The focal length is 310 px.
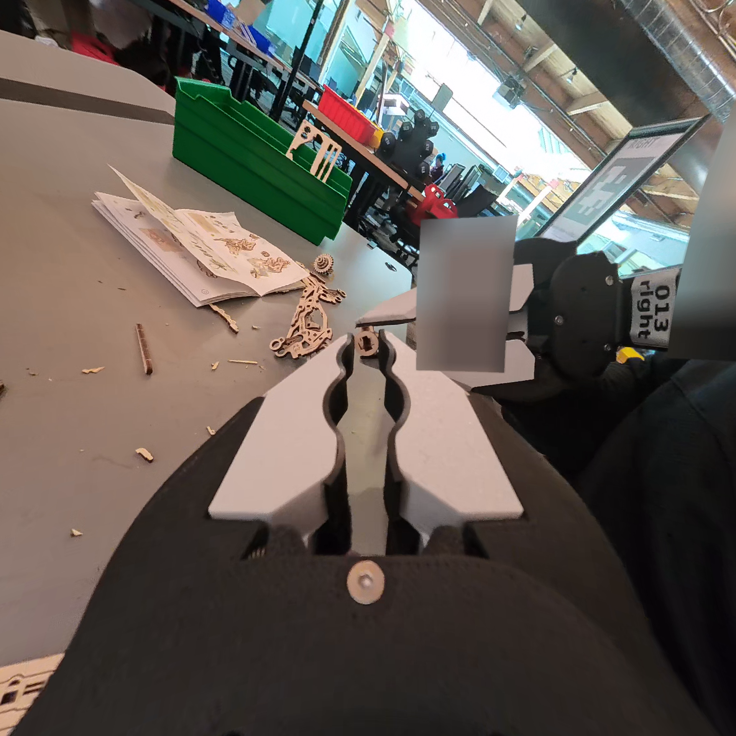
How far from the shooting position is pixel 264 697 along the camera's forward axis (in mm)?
39

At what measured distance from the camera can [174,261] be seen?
1.025 feet

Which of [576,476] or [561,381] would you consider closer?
[561,381]

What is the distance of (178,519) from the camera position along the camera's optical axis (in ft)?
0.203

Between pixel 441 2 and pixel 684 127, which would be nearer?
pixel 684 127

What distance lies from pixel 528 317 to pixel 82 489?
0.272 metres

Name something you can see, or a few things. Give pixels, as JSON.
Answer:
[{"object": "small wooden ring", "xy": [365, 345]}]

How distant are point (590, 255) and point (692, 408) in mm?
167

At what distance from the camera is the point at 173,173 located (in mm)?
459

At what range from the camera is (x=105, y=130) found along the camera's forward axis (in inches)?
17.08

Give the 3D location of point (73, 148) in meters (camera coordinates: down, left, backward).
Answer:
(-0.258, 0.347, -0.363)

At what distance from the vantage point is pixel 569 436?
0.307 metres

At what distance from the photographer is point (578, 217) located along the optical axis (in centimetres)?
74.6

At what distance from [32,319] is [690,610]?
0.447 metres

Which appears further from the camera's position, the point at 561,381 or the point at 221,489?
the point at 561,381

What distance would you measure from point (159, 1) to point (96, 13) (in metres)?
0.855

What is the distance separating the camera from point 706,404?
231 mm

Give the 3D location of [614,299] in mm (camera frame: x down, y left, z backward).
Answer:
(-41, -148, -185)
